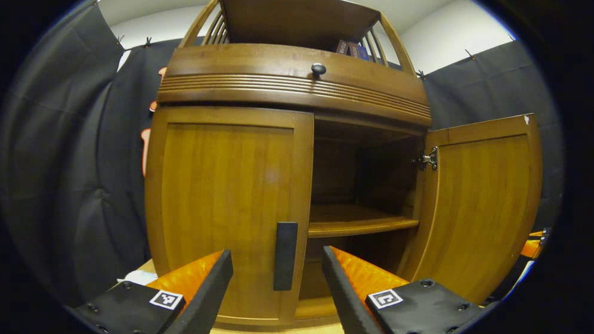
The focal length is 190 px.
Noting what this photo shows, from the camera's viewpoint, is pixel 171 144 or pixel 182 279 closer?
pixel 182 279

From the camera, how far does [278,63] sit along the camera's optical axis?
28.1 cm

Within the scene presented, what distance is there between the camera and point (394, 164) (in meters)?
0.49

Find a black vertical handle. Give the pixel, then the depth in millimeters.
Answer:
(285, 256), 274 millimeters

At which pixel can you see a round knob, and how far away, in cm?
(318,70), 27.9 cm

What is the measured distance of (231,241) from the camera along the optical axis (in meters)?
0.27

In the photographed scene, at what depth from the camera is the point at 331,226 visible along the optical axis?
1.134ft

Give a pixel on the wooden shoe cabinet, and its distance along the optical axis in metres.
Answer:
(289, 76), 0.282 metres

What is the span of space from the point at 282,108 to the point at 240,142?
91mm

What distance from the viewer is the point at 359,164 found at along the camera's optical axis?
694 mm

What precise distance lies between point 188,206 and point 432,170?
478mm

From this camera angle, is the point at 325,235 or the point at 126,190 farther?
the point at 126,190

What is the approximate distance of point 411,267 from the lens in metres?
0.34

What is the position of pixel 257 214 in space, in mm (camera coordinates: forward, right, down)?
(281, -60, 83)

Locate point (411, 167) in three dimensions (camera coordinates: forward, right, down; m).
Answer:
(0.417, 0.289, 0.003)

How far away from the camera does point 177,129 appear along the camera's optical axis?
256 mm

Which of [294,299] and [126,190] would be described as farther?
[126,190]

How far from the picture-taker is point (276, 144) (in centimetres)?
28.8

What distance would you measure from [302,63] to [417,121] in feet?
0.88

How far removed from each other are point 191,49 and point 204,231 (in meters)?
0.38
